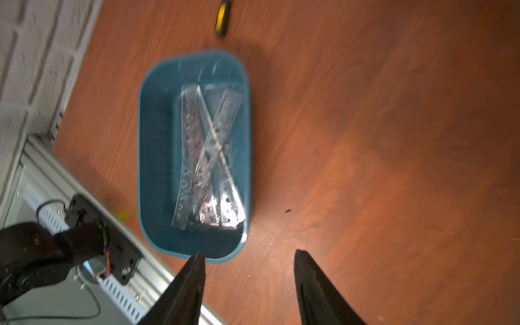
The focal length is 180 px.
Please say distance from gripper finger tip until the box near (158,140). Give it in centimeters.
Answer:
approx. 26 centimeters
